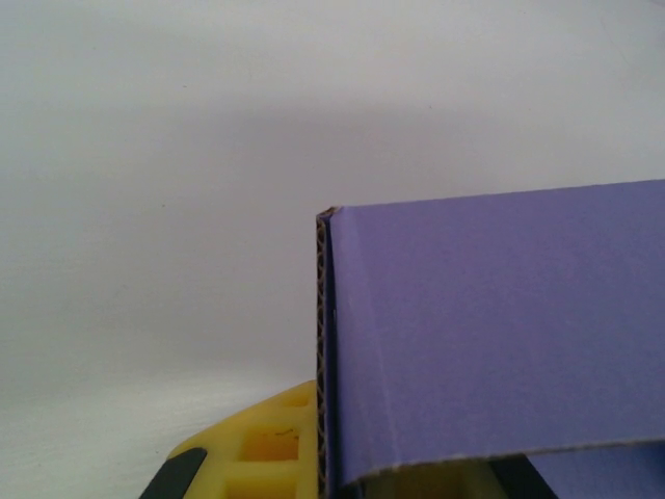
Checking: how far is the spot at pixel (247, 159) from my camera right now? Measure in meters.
0.236 meters
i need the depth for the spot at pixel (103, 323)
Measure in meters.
0.178 meters
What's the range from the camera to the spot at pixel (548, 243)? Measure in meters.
0.073 meters
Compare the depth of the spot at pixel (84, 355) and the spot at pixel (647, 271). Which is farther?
the spot at pixel (84, 355)
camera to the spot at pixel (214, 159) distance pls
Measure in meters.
0.227 meters
